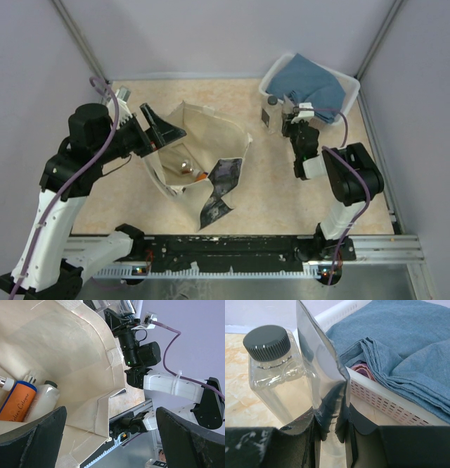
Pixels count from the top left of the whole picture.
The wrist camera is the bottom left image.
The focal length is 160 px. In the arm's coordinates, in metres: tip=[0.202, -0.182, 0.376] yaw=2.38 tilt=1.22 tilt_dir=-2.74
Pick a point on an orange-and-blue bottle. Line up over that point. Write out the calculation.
Orange-and-blue bottle: pixel (17, 404)
Spot straight below the gripper: (18, 414)
Offset right in the picture: about -0.003 m
Offset up in the picture: about 0.023 m
Picture right, in the arm's axes = (cos(yaw), sin(yaw)) = (cos(2.38), sin(2.38)) = (-0.724, 0.690)
Picture up, in the arm's axes = (-sin(yaw), cos(yaw)) = (-0.690, -0.724)
Move = offset right * picture right + offset up * picture up = -0.003 * (-0.724, 0.690) + 0.023 * (-0.690, -0.724) = (-0.014, -0.019) m
Target = tip + move = (0.202, -0.182) + (-0.014, -0.019) = (0.188, -0.201) m
Distance to move = sqrt((-0.014)^2 + (-0.019)^2) = 0.024 m
Lined up to begin with (within 0.02 m)? 0.024 >= 0.02, so no
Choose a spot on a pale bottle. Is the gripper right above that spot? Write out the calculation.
Pale bottle: pixel (45, 397)
Spot straight below the gripper: (18, 414)
Offset right in the picture: about 0.056 m
Offset up in the picture: about 0.045 m
Picture right, in the arm's axes = (cos(yaw), sin(yaw)) = (cos(2.38), sin(2.38)) = (-0.724, 0.690)
Picture up, in the arm's axes = (-sin(yaw), cos(yaw)) = (-0.690, -0.724)
Move = offset right * picture right + offset up * picture up = 0.056 * (-0.724, 0.690) + 0.045 * (-0.690, -0.724) = (-0.072, 0.006) m
Target = tip + move = (0.202, -0.182) + (-0.072, 0.006) = (0.130, -0.176) m
Distance to move = sqrt((-0.072)^2 + 0.006^2) = 0.072 m
Lined up (within 0.02 m)? 0.072 >= 0.02, so no
